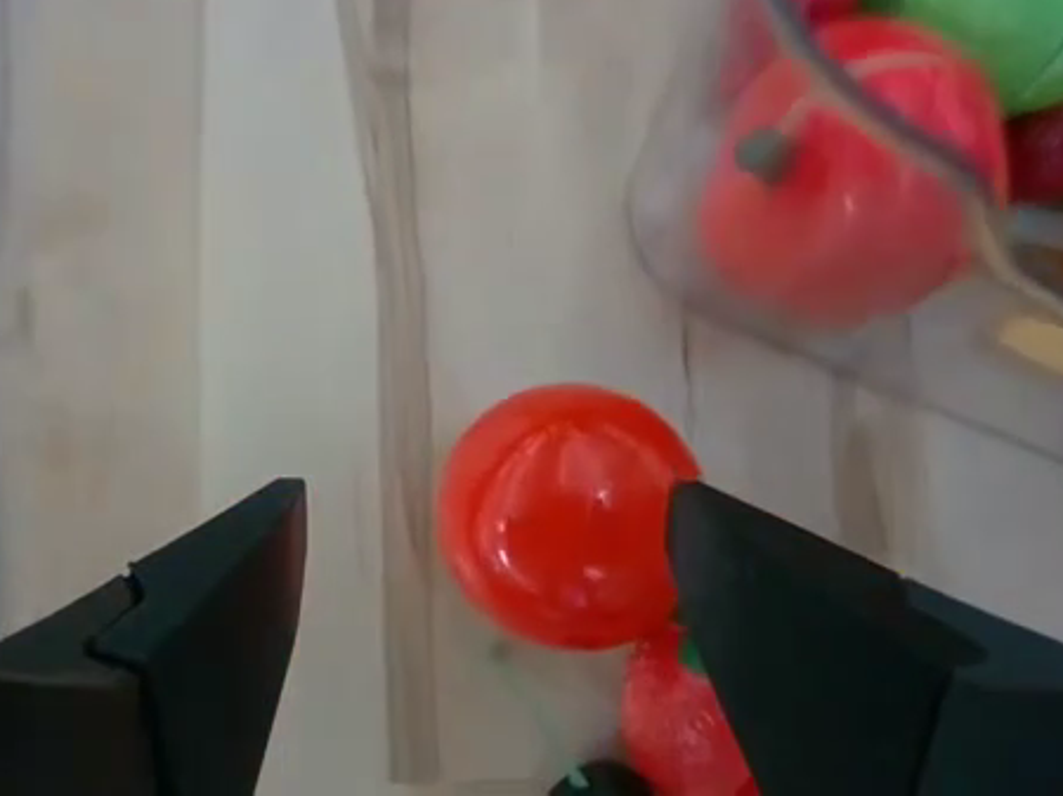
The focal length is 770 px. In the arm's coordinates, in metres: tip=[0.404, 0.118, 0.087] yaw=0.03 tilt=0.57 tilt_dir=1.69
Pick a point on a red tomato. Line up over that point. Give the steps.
Red tomato: pixel (568, 516)
Going straight down, the gripper lands at: (486, 521)
Offset right in the image ≈ 0.015 m
Offset up in the image ≈ 0.001 m
Image right, in the arm's axes = (cos(yaw), sin(yaw)) = (cos(0.03), sin(0.03)) = (1.000, 0.030)
Image up, in the arm's axes = (-sin(yaw), cos(yaw)) = (-0.030, 1.000)
Move = offset right × image right + offset up × image up = 0.015 × (1.000, 0.030) + 0.001 × (-0.030, 1.000) = (0.015, 0.001) m
Goal = tip + move = (0.404, 0.118) + (0.015, 0.001) = (0.419, 0.119) m
Length of the move = √(0.015² + 0.001²) = 0.015 m
Lined up before the move (within 0.02 m)? 0.015 < 0.02, so yes
